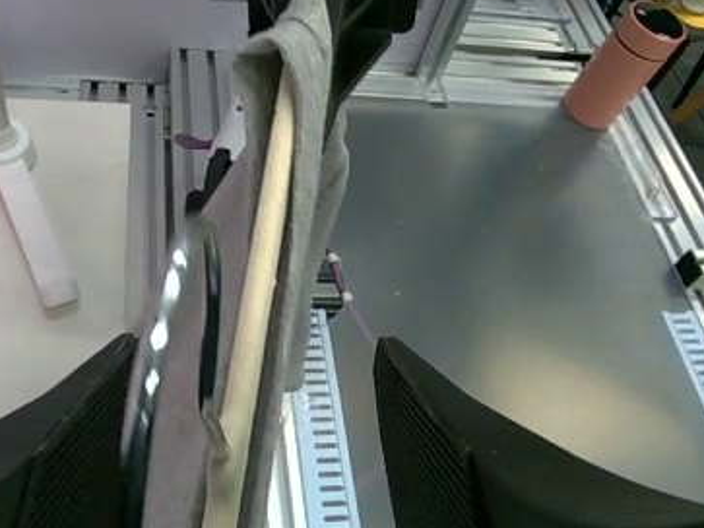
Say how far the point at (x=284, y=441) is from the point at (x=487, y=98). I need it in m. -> 0.501
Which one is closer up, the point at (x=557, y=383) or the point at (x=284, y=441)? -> point at (x=284, y=441)
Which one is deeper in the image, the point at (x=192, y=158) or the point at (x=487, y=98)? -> point at (x=487, y=98)
